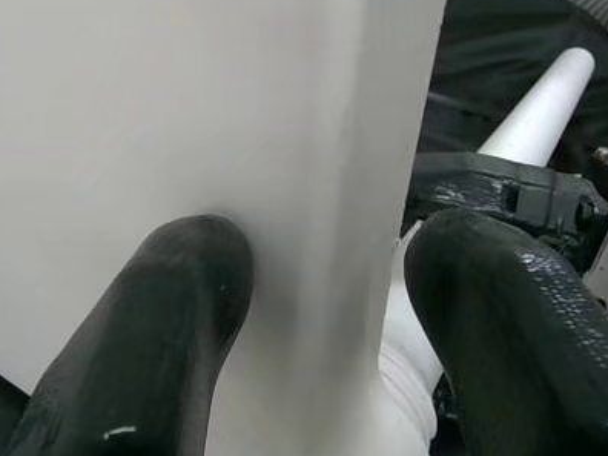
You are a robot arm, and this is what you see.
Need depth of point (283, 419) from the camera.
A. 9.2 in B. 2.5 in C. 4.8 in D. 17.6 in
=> C
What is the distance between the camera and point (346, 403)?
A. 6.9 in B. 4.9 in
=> B
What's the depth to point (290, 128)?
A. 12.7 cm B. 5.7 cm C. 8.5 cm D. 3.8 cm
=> C
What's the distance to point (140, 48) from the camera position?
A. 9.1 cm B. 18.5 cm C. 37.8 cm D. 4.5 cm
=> A
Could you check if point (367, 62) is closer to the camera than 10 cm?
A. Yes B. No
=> A
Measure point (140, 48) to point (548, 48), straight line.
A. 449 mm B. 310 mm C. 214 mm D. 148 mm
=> A
